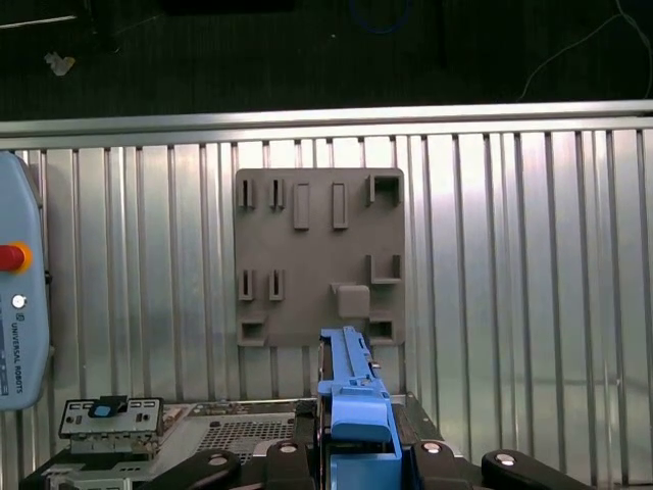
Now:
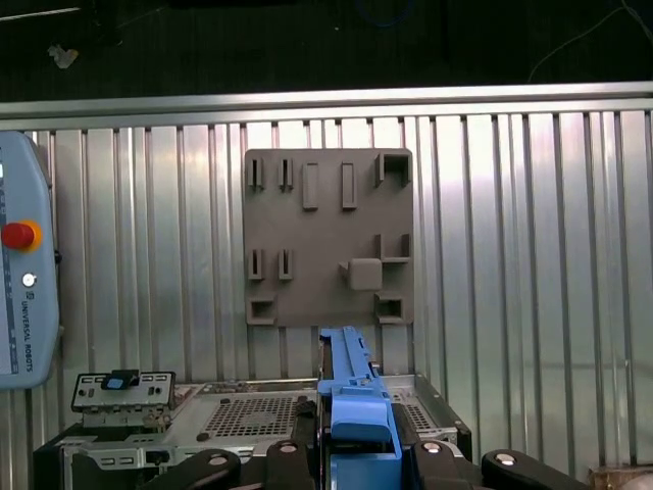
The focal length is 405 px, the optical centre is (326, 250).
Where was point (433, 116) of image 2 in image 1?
[424, 135]
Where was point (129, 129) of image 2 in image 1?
[120, 148]
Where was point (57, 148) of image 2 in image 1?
[48, 167]
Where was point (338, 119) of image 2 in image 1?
[329, 138]
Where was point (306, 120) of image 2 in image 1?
[297, 139]
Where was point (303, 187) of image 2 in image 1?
[294, 207]
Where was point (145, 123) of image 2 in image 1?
[136, 142]
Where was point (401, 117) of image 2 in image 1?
[392, 136]
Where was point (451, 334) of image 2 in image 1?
[442, 353]
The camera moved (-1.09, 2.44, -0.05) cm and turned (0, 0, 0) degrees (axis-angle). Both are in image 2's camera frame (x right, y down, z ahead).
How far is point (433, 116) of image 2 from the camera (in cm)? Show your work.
Match in image 1: (424, 135)
Lens distortion: small
With the camera's turn undone = (424, 135) rotated by (0, 0, 0) degrees = (424, 135)
Shift in y = 135 − 116 = 19 px
Pixels from centre = 135 − 250 = -115 px
Depth = (focal length × move down − pixels from centre × move ahead) / shift = (405 × 2.44 − (-115) × (-0.05)) / 19 = (988.2 − 5.75) / 19 = 982.45 / 19 = 51.7 cm
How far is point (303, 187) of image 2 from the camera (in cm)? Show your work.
Match in image 1: (294, 207)
Lens distortion: small
With the camera's turn undone = (294, 207) rotated by (0, 0, 0) degrees = (294, 207)
Shift in y = 207 − 187 = 20 px
Pixels from centre = 207 − 250 = -43 px
Depth = (focal length × move down − pixels from centre × move ahead) / shift = (405 × 2.44 − (-43) × (-0.05)) / 20 = (988.2 − 2.15) / 20 = 986.05 / 20 = 49.3 cm
